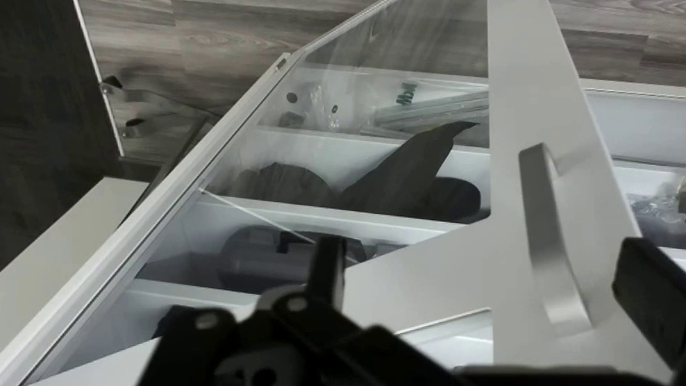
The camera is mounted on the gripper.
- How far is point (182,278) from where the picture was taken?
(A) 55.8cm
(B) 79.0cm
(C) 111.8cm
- (B)
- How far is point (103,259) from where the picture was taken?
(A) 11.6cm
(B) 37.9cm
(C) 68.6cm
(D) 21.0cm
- (C)
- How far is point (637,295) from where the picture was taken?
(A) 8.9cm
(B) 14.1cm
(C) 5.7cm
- (B)
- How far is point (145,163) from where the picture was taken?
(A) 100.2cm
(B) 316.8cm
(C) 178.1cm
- (C)
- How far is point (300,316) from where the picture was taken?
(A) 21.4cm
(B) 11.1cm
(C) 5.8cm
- (B)
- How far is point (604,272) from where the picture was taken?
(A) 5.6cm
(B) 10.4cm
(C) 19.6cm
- (C)
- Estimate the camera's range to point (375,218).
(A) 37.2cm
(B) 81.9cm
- (B)
